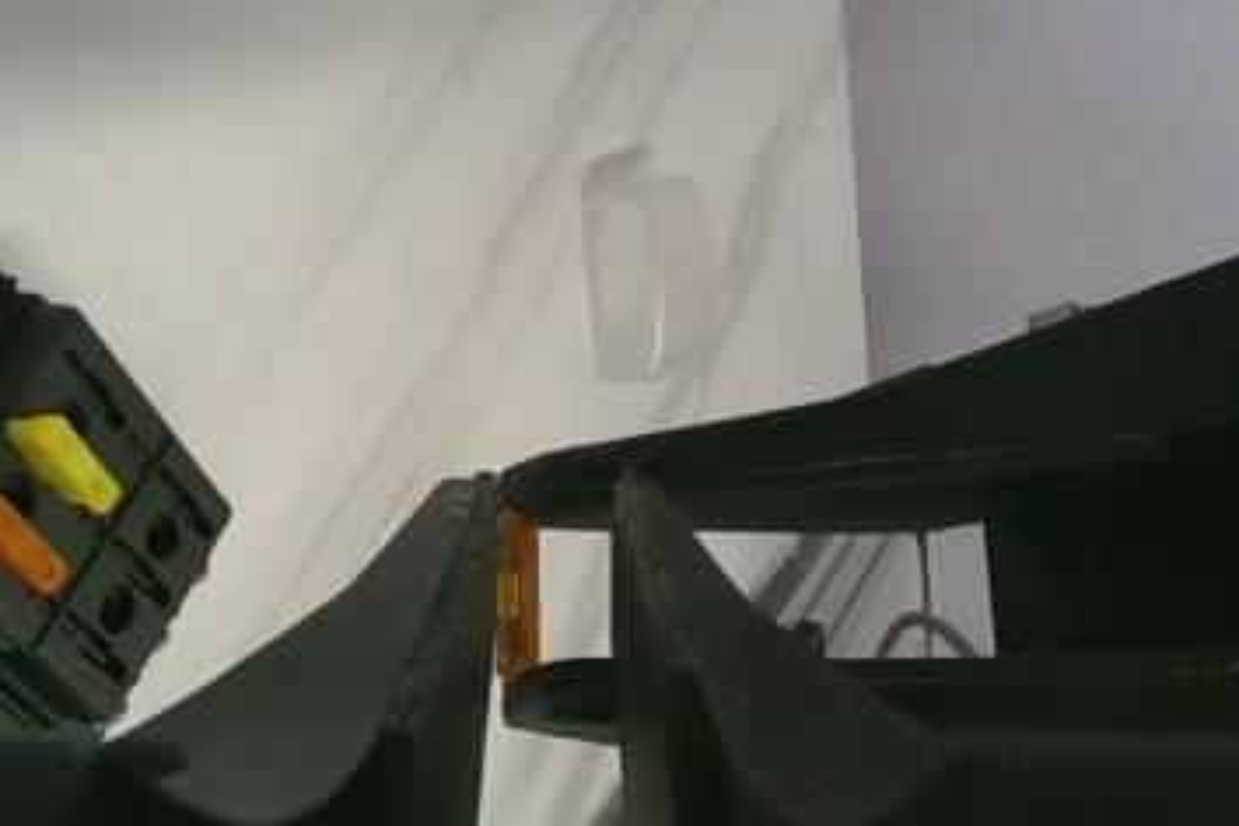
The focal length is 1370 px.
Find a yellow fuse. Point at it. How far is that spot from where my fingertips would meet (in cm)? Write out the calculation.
Where the fingertips would meet: pixel (496, 493), depth ≈ 15.0 cm
Yellow fuse: pixel (50, 446), depth ≈ 20.7 cm
Ahead = object depth - fingertip depth = 20.7 - 15.0 = 5.7 cm
Right of the fingertips ≈ -7.0 cm
Down from the fingertips ≈ 0.0 cm
Total distance = √(ahead² + right² + down²) = √(5.7² + (-7.0)² + 0.0²) = 9.0 cm
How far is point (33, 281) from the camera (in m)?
0.238
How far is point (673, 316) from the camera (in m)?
0.458
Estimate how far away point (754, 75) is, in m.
0.552
